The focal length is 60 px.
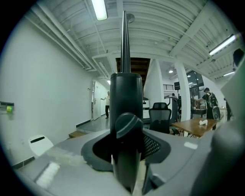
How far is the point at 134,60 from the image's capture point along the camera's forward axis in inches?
71.66

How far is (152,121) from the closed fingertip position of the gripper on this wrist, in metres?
1.313

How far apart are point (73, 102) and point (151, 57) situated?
9.430 ft

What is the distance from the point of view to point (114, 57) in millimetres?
1620

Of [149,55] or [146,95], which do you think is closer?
[149,55]

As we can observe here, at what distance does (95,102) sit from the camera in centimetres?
288.6

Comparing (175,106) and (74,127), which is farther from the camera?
(175,106)

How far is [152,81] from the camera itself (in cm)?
202.2

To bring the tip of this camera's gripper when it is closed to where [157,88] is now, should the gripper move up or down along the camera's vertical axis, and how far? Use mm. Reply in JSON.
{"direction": "up", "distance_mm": 393}

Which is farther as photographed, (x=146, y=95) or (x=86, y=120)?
(x=146, y=95)

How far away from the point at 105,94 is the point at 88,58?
2.991 metres

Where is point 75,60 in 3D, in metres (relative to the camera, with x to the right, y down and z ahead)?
(-1.631, -1.314, 1.406)

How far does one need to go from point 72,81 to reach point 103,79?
78.74 inches

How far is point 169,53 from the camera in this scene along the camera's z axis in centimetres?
132.3

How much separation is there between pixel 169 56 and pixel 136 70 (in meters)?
1.319

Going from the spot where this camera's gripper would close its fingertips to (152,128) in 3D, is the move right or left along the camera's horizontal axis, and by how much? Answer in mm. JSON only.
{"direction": "right", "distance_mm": 624}

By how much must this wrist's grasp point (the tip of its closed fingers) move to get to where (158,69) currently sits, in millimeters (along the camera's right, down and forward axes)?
(1091, -979, 1431)

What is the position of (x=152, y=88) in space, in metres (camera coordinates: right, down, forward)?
(1.079, -0.404, 2.042)

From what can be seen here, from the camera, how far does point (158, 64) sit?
1555 millimetres

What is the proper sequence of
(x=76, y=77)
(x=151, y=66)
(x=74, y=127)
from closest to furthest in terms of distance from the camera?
(x=74, y=127)
(x=76, y=77)
(x=151, y=66)

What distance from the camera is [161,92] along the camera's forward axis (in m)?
1.492

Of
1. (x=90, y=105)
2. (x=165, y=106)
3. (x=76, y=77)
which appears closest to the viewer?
(x=165, y=106)

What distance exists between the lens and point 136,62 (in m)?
1.906

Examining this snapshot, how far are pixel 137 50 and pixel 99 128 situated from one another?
2785mm

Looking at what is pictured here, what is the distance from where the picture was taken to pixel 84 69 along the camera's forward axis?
6.435 ft

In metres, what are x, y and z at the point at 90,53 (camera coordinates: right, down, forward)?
(-1.135, -1.577, 1.514)

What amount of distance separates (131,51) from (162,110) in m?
1.757
